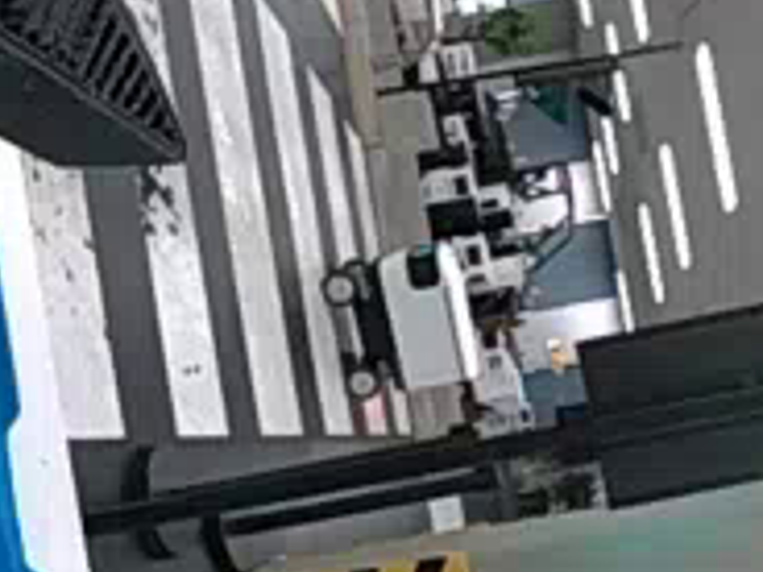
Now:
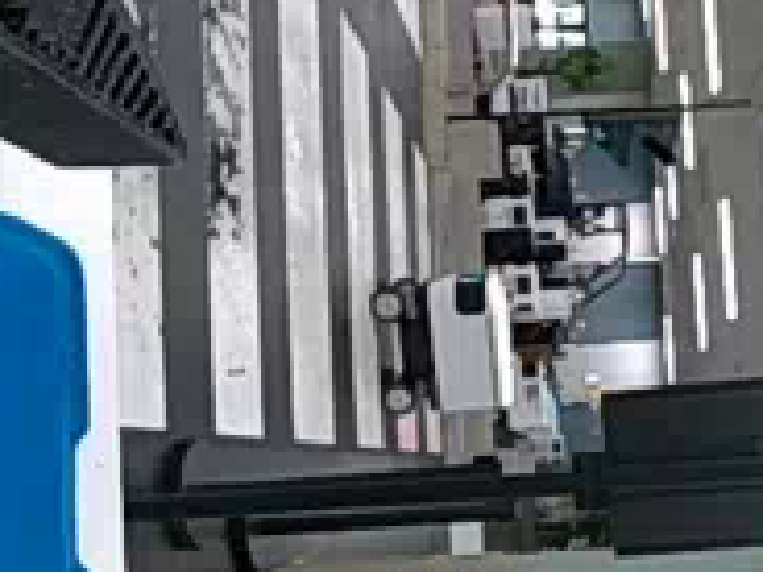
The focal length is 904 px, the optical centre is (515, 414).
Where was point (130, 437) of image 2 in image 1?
[85, 446]
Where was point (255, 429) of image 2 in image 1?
[218, 427]
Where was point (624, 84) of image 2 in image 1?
[550, 43]
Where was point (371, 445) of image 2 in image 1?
[339, 433]
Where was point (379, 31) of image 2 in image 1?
[295, 8]
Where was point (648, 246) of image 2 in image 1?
[593, 204]
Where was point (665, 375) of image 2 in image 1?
[626, 330]
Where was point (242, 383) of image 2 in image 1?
[199, 381]
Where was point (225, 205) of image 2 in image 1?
[158, 198]
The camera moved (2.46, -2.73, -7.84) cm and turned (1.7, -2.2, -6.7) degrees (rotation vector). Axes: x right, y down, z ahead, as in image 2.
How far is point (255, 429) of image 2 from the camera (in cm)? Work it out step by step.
In image 1: (218, 427)
Lens distortion: small
Without the rotation = (218, 427) rotated by (-1.7, 2.2, 6.7) degrees = (255, 421)
Shift in y = 421 − 429 = -8 px, too small to triangulate
Depth by eye ≈ 309.7 cm
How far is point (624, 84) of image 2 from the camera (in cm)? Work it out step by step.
In image 1: (550, 43)
Lens distortion: small
Without the rotation = (550, 43) rotated by (-1.7, 2.2, 6.7) degrees = (625, 81)
Shift in y = 81 − 84 = -3 px, too small to triangulate
Depth by eye ≈ 821.2 cm
